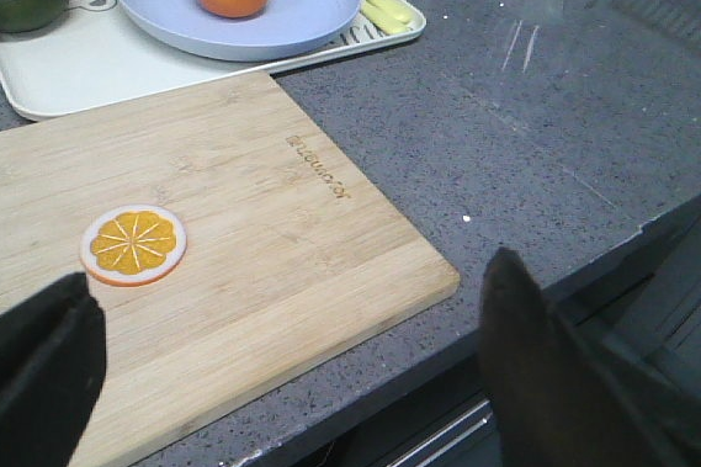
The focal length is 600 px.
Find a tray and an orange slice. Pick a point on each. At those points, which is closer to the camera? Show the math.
Tray: pixel (91, 60), depth ≈ 49.1 cm
Orange slice: pixel (132, 245), depth ≈ 33.9 cm
Comparison: 33.9 < 49.1
Closer: orange slice
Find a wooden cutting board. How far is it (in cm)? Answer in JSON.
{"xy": [302, 264], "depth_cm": 34.7}
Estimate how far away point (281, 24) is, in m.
0.56
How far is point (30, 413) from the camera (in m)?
0.08
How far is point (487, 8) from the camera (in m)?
0.63
